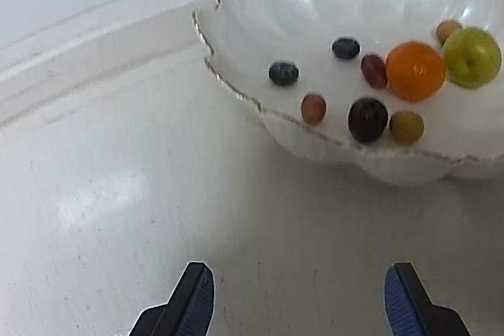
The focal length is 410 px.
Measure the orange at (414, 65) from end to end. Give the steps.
Real size ≈ 4.4 cm
Edges: (412, 41), (419, 101)
Size in the image = sqrt((419 - 412)^2 + (101 - 41)^2) = 60 px
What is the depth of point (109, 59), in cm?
32.2
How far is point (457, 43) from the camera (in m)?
0.281
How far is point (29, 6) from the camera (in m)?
0.259
